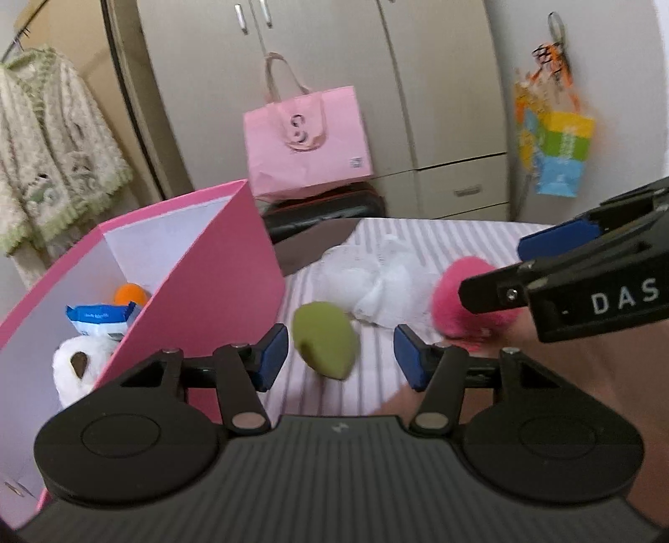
Input: Tell me if the green sponge egg would slide into a 2 inches opening without touching the sides. Reply YES or NO.
Output: YES.
Input: Please tell me whether the green sponge egg or the pink box near (200, 249) is farther from the camera.
Output: green sponge egg
Input: Can you tell me which is farther away, the orange ball or the colourful bag near (307, 148)?
Output: colourful bag
Input: Actual length of the green sponge egg, please. [inches] Leave out the unit.
Output: 2.2
Input: In the actual world, the orange ball near (128, 293) is how far from the green sponge egg near (324, 334)? [inches] Leave out the unit.
Output: 9.4
Input: how far is the pink box near (200, 249) from the colourful bag near (307, 148) in real life
[inches] Leave out the unit.
Output: 26.0
